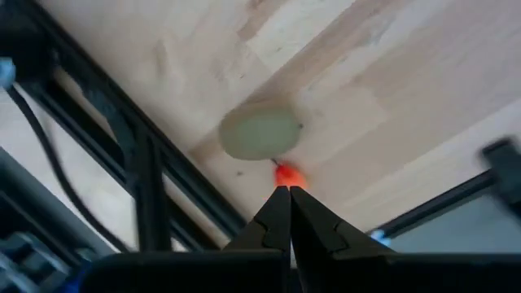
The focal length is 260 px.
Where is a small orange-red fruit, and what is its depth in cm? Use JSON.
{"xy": [286, 174], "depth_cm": 26.0}
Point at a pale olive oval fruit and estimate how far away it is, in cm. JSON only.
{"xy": [260, 133], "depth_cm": 26.4}
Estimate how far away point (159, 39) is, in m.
0.25
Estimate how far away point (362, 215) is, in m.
0.27
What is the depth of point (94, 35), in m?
0.27
